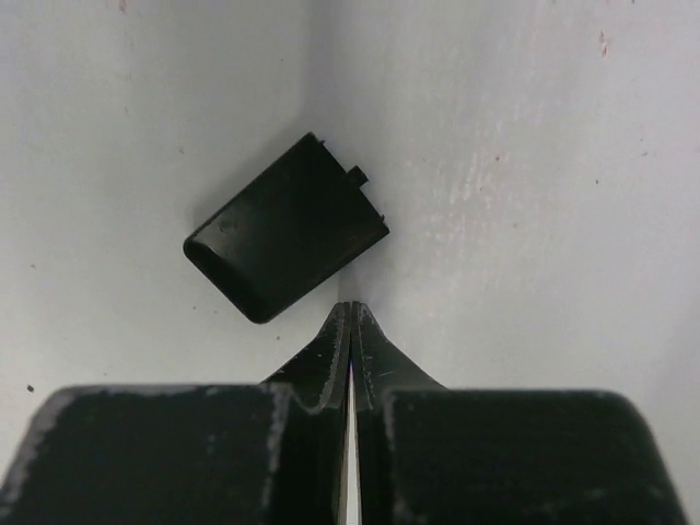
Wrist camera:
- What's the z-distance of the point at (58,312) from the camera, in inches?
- 6.1 in
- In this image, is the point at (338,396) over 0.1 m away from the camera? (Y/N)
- N
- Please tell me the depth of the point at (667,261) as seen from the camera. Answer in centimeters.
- 14.2 cm
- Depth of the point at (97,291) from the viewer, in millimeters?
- 151 mm
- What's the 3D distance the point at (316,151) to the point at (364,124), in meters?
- 0.017 m
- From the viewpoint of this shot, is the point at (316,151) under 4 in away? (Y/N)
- N
